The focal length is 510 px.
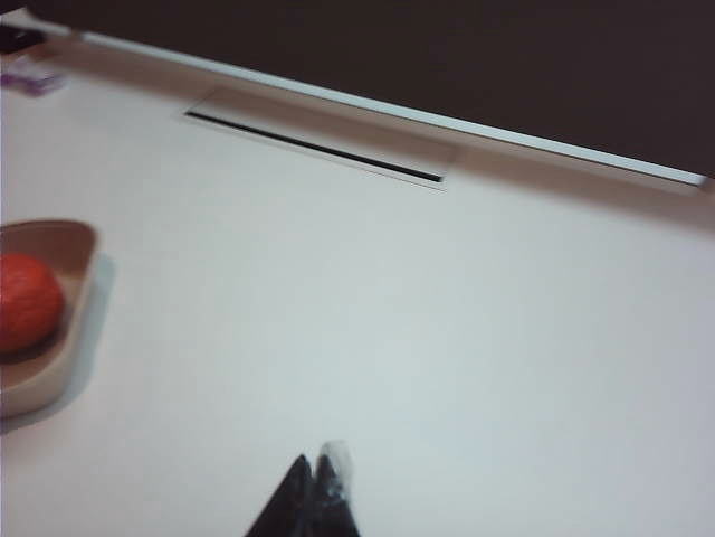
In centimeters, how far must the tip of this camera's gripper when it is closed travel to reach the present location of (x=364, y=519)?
26.9

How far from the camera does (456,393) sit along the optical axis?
0.408 meters

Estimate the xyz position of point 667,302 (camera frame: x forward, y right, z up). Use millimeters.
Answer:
(499, 296, -35)

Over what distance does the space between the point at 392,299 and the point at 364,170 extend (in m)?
0.222

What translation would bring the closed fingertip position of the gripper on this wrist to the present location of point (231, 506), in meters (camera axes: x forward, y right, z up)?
(0.238, -0.077, -0.119)

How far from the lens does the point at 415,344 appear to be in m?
0.442

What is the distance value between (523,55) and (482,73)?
0.054 meters

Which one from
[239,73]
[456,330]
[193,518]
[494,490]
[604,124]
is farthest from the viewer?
[239,73]

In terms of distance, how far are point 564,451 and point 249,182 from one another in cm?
43.3

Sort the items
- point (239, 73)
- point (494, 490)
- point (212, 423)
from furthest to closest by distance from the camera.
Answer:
point (239, 73) → point (212, 423) → point (494, 490)

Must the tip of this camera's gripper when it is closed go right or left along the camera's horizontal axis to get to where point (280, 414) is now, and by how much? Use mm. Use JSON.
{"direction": "left", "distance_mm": 54}

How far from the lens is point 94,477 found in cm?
34.2

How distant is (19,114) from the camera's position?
2.252ft

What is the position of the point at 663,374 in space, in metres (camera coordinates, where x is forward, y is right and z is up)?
(0.435, 0.254, -0.091)

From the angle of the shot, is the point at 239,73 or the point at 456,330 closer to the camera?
the point at 456,330

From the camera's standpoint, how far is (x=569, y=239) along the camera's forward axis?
1.841 feet

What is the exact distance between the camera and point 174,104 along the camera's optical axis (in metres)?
0.732

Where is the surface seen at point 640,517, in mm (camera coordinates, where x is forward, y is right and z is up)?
(344, 187, -169)

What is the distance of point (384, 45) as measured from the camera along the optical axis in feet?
2.176

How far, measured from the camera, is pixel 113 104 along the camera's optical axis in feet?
2.366

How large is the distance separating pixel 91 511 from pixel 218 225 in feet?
0.971

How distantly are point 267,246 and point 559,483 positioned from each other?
13.22 inches

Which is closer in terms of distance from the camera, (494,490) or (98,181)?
(494,490)

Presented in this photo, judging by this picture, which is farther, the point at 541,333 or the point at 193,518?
the point at 541,333

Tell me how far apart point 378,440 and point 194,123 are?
517mm

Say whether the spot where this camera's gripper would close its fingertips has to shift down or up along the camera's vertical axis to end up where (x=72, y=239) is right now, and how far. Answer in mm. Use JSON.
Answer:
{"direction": "up", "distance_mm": 61}

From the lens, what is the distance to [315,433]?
1.230ft
